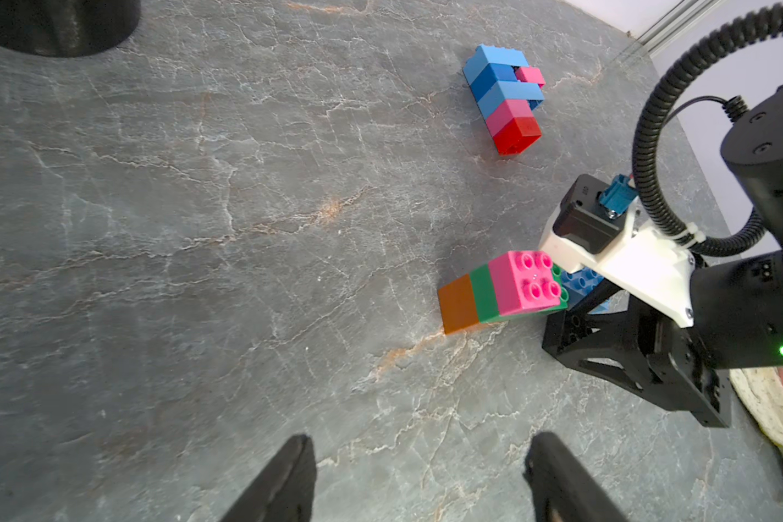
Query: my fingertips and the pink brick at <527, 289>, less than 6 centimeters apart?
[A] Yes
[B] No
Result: B
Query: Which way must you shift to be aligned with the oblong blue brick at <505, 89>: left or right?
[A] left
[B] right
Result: B
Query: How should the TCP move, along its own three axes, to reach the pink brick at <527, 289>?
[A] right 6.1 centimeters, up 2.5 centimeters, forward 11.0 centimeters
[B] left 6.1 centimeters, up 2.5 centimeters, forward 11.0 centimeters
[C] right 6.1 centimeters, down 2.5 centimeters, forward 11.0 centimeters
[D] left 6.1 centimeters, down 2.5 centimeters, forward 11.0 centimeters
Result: C
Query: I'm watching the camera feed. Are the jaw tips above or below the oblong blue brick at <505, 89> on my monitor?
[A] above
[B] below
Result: B
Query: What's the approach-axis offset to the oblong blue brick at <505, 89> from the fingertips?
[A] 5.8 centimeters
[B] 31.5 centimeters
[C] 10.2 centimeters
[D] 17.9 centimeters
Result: B
